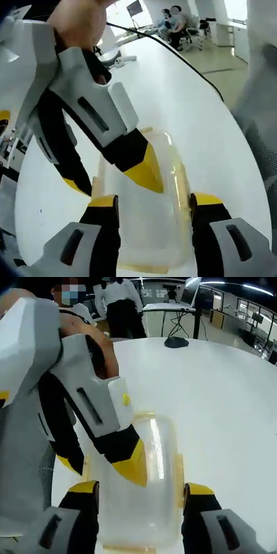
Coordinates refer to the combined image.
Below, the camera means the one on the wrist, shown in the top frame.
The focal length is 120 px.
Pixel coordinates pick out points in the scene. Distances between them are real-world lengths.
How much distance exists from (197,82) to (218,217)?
1.141 ft

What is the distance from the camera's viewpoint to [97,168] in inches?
10.47

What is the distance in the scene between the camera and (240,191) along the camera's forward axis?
0.13 meters

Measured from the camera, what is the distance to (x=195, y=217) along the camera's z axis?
64 mm

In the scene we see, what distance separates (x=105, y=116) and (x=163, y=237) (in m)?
0.19

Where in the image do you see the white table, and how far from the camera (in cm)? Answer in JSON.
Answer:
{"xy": [197, 109], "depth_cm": 24.7}

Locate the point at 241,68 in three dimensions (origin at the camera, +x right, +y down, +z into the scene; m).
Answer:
(1.868, -1.342, 1.370)

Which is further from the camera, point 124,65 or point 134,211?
point 124,65

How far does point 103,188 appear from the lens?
231 mm

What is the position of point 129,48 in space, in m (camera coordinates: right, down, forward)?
(-0.115, -0.853, 0.943)

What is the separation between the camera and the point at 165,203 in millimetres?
171

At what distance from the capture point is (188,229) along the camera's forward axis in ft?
0.44

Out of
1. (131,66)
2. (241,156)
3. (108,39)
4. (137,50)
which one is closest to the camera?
(241,156)

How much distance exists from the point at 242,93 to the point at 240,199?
0.20 metres

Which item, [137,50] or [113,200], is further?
[137,50]

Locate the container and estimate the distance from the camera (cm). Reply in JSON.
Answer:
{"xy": [151, 195], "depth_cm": 18.8}

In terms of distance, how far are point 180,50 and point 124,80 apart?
2.98 m

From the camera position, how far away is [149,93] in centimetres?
34.7

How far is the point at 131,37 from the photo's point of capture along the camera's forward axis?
2.51m
